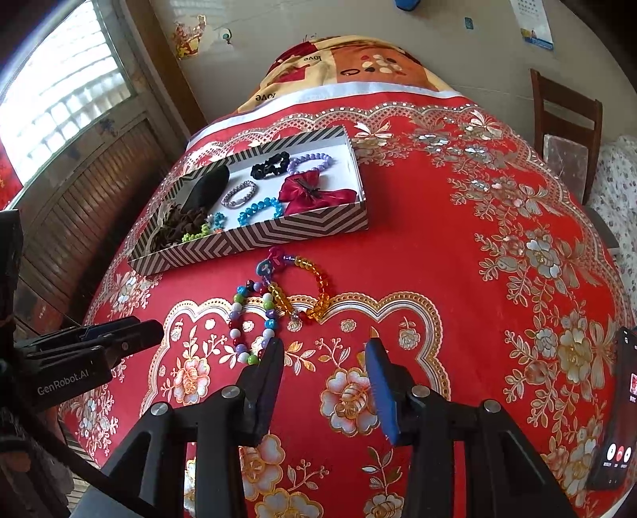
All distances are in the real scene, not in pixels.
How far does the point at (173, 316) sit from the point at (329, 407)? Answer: about 0.197 metres
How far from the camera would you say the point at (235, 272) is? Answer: about 0.250 metres
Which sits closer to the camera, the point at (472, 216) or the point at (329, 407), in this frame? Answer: the point at (329, 407)
